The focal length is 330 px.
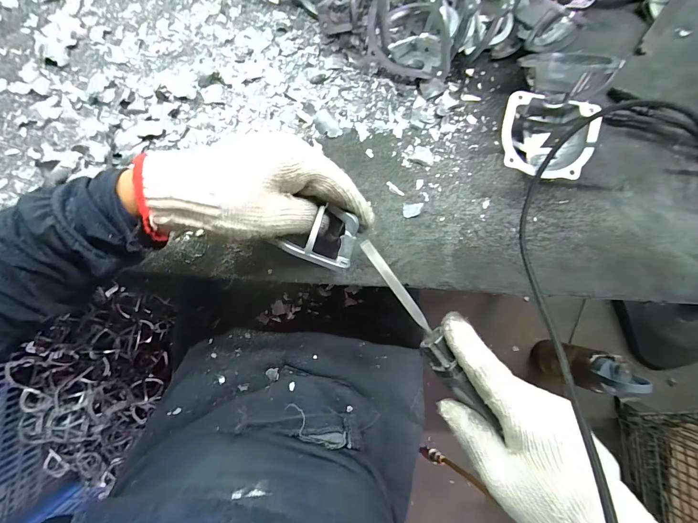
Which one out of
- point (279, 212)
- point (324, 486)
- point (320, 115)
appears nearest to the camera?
point (279, 212)

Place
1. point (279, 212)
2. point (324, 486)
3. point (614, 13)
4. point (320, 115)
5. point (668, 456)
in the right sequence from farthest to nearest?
point (668, 456) → point (614, 13) → point (320, 115) → point (324, 486) → point (279, 212)

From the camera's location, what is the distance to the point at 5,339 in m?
0.218

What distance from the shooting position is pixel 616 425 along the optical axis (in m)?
1.099

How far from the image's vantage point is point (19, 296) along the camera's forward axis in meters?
0.211

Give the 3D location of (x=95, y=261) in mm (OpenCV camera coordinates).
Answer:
(-167, 0, 219)

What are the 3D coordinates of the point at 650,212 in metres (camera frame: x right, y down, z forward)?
(0.332, -0.054, 0.364)

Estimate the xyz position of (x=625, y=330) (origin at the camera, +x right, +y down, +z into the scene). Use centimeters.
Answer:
(101.1, 25.2, 121.1)

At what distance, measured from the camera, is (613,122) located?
367mm

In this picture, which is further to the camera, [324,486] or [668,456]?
[668,456]

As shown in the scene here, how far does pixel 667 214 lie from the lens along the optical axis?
1.191 feet

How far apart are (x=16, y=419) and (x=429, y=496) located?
118.9 cm

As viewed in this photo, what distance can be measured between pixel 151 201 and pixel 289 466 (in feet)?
0.816

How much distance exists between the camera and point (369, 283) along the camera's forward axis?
0.336 metres

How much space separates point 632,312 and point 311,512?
1369 mm

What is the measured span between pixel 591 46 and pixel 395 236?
0.310 meters

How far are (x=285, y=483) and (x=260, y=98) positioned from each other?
1.202 ft

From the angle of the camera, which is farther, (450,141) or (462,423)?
(450,141)

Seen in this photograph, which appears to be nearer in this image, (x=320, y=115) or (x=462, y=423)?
(x=462, y=423)

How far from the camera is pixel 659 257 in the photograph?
0.356 m

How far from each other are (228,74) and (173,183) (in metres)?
0.189

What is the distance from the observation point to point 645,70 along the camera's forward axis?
38.4 cm

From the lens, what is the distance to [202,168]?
236 mm
